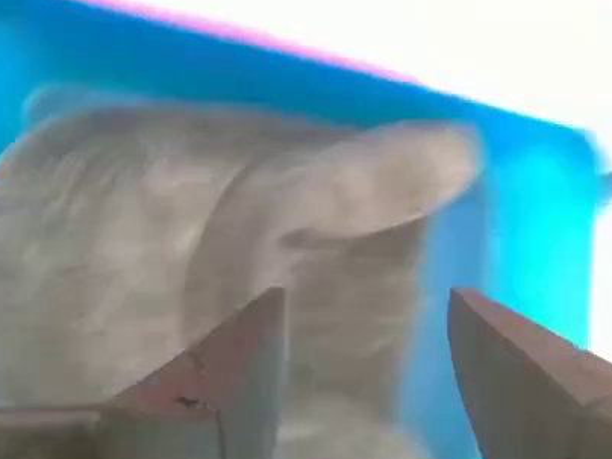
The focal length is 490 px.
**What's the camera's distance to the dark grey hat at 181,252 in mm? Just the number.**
193

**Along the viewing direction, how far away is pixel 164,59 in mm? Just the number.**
185

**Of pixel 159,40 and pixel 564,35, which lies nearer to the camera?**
pixel 159,40

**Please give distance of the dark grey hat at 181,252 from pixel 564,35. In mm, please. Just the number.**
257

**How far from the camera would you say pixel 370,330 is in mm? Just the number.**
215

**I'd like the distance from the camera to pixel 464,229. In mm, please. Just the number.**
239

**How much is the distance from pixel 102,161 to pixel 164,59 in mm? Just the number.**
46

